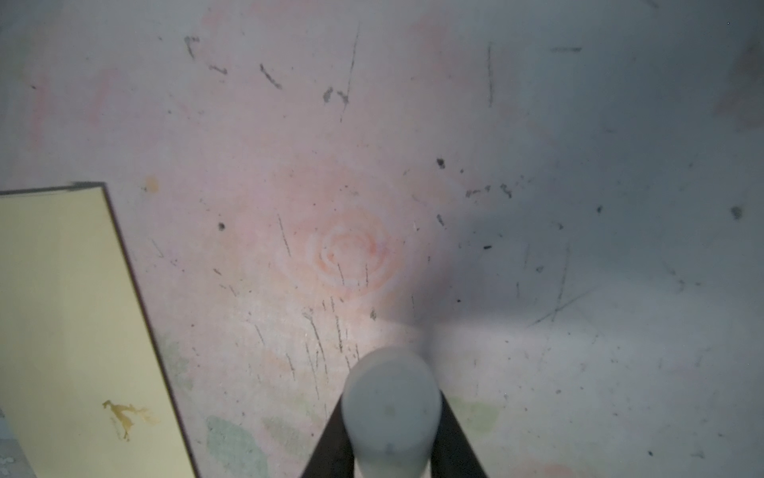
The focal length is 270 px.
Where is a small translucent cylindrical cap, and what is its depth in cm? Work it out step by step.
Pixel: (391, 394)
Opposite edges: (342, 412), (441, 412)
Apparent span = 441 − 342 = 99 px
True span ≈ 2.6 cm
Distance = focal length × true span / apparent span = 270 × 2.6 / 99 = 7.1 cm
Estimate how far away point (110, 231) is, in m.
0.121
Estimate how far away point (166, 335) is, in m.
0.134
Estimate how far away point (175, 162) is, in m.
0.111
